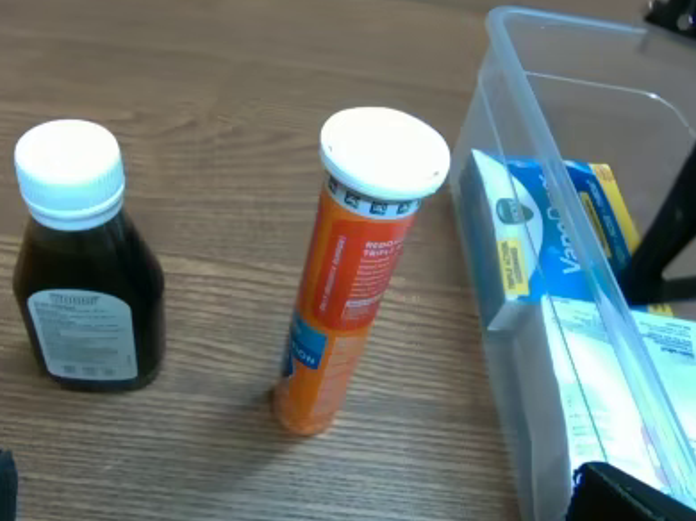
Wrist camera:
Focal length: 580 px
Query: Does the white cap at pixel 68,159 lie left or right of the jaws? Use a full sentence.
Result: To bring the tool in line with the white cap at pixel 68,159, nudge it left.
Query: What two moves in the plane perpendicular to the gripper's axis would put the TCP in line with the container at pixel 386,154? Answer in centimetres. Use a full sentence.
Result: Aligning the claw with the container at pixel 386,154 in the tool frame takes 2.4 cm to the right and 3.6 cm up.
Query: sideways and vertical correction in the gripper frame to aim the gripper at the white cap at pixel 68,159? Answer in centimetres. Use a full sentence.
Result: Aligning the claw with the white cap at pixel 68,159 in the tool frame takes 6.3 cm to the left and 3.0 cm up.
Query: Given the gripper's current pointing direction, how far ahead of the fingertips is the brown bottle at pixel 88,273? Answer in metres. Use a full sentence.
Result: The gripper's remaining advance to be level with the brown bottle at pixel 88,273 is 0.097 m.
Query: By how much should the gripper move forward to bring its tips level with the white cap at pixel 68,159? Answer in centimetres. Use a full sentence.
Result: The gripper's remaining advance to be level with the white cap at pixel 68,159 is 9.2 cm.
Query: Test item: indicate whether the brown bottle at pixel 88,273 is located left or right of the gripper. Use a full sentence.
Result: With respect to the fingers, the brown bottle at pixel 88,273 is located on the left.
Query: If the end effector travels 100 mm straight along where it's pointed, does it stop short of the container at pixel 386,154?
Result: no
